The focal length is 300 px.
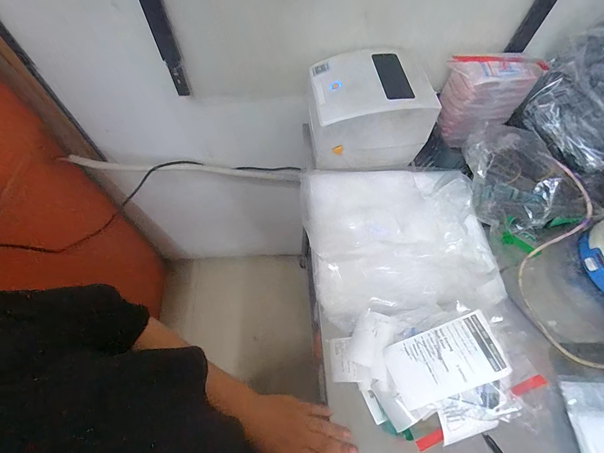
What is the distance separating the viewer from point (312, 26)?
2.051 feet

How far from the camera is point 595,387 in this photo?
44.1cm

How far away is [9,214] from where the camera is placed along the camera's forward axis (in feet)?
1.84

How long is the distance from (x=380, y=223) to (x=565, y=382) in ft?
1.18

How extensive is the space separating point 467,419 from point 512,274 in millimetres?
321

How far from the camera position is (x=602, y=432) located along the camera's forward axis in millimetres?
408

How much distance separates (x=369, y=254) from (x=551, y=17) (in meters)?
0.54

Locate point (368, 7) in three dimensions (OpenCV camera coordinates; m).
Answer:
(0.130, -0.429, 0.581)

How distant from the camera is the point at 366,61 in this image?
536mm

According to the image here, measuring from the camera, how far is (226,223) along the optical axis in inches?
45.77

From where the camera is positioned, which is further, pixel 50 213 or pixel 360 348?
pixel 50 213

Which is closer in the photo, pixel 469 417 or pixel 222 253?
pixel 469 417

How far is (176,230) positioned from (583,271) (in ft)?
3.83

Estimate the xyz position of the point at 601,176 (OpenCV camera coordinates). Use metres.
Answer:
(0.534, -0.090, 0.534)

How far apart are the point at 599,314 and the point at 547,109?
377 millimetres

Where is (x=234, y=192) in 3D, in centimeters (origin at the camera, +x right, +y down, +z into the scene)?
(-22.6, -11.3, 100.4)

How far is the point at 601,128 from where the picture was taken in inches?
20.30

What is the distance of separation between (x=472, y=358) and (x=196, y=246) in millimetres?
1105

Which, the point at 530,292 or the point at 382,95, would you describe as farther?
the point at 530,292

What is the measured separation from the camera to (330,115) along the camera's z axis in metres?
0.53

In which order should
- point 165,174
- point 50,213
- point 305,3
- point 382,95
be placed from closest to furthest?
1. point 382,95
2. point 305,3
3. point 50,213
4. point 165,174

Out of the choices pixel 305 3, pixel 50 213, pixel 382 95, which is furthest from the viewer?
pixel 50 213

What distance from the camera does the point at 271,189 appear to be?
38.96 inches
